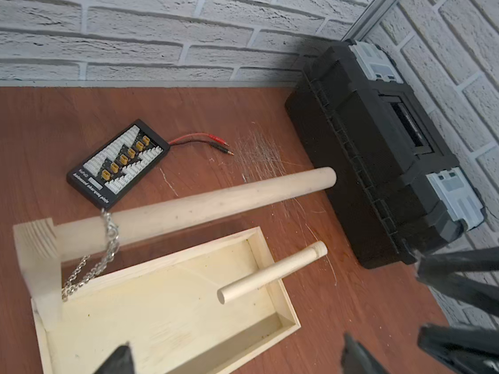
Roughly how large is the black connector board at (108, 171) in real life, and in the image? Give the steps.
Real size ≈ 14.1 cm
Edge pixels: (84, 195), (152, 130)
Size in pixels = √((152 − 84)² + (195 − 130)²) = 94 px
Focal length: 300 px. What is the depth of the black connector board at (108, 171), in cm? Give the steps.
Depth = focal length × real size ÷ size in pixels = 300 × 14.1 ÷ 94 = 45.0 cm
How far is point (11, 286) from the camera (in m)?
0.33
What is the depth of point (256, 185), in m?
0.23
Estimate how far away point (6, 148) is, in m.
0.39
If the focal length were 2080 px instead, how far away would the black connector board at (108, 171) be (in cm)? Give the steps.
Depth = focal length × real size ÷ size in pixels = 2080 × 14.1 ÷ 94 = 312.0 cm
